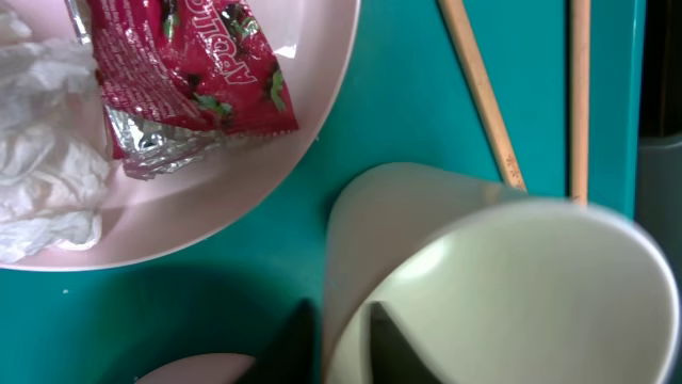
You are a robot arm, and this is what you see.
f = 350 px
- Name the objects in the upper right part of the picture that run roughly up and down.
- They are two wooden sticks that look like chopsticks.
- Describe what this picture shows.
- A white cup lies in front of dark gripper fingers on a teal surface, with two wooden sticks, a pale pink plate holding a red wrapper and crumpled white tissue, and part of another pinkish object at the bottom.
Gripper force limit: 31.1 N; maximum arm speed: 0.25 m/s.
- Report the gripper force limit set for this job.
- 31.1 N
- Judging from the image, how far is the spot at (196, 85) from the spot at (96, 24)? Measure in millimeters.
- 30 millimetres
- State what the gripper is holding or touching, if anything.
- The dark gripper fingers appear to be at the rim of a white cup.
